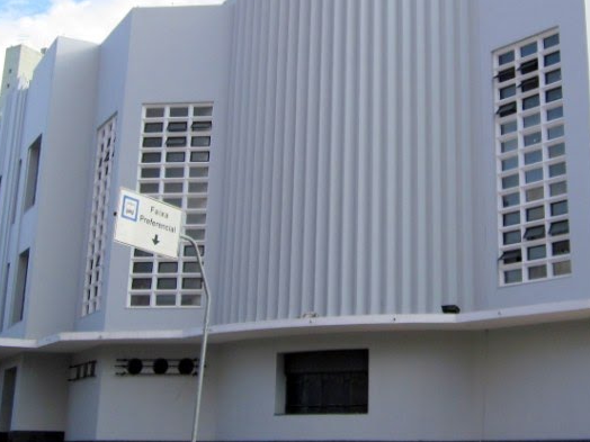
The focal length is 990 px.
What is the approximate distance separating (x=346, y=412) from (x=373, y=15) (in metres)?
8.99

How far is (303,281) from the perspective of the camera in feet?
73.9

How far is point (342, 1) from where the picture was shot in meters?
23.3

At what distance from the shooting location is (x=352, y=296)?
71.6 feet

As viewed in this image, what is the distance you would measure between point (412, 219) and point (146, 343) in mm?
7759

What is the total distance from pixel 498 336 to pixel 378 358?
8.41 ft

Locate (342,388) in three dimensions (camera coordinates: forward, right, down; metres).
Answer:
(21.81, 1.05, 3.63)

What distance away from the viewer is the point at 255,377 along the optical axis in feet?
76.4

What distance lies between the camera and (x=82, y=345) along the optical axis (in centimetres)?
2636

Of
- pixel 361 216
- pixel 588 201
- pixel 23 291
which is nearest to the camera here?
pixel 588 201

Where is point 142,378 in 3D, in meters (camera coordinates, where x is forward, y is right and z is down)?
(25.42, -3.73, 3.88)

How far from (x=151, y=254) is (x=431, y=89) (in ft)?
28.0

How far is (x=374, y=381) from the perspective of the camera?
20978mm

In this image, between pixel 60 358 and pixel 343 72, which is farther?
pixel 60 358

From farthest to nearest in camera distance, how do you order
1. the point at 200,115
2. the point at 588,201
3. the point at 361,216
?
the point at 200,115 → the point at 361,216 → the point at 588,201

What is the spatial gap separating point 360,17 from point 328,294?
647cm

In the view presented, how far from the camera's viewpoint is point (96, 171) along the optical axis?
29340mm

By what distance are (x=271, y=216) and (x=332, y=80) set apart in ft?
11.5

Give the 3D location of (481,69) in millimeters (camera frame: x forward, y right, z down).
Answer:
(21406, 4077, -3331)

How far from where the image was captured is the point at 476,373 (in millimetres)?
20637

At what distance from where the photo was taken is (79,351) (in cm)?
2792

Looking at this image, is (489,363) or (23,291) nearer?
(489,363)
